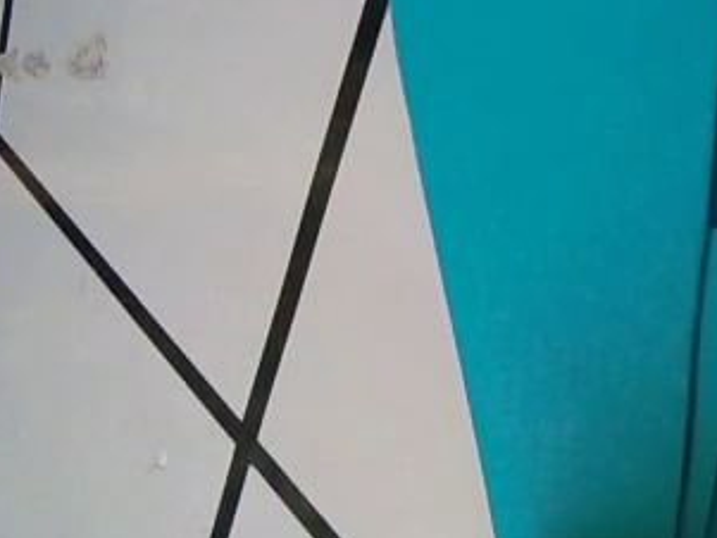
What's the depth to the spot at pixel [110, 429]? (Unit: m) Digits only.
0.169
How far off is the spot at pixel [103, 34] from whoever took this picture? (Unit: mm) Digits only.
160
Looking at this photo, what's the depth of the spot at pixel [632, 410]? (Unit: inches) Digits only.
3.2
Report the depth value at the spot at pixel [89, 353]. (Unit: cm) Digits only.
17.4
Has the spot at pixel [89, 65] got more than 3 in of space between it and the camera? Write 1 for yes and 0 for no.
1
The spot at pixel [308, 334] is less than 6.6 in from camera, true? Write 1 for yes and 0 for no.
1
